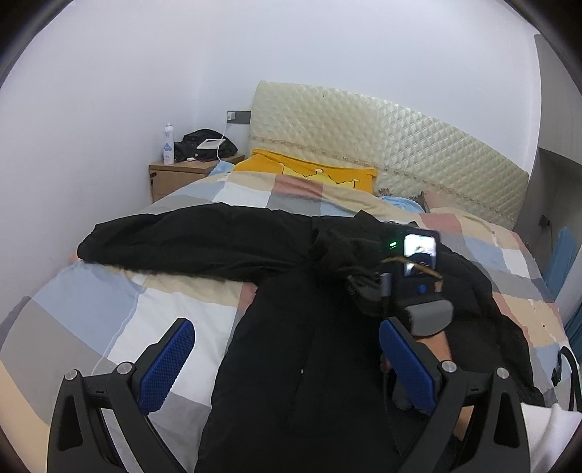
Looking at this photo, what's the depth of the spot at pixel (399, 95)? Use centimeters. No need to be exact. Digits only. 84
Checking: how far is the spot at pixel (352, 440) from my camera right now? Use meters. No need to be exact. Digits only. 0.15
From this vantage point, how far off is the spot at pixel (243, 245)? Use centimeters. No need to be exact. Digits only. 42
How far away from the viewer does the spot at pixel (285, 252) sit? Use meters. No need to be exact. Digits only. 0.43
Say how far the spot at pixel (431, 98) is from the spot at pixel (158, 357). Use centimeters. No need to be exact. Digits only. 139
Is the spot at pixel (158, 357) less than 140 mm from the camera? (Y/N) Y.
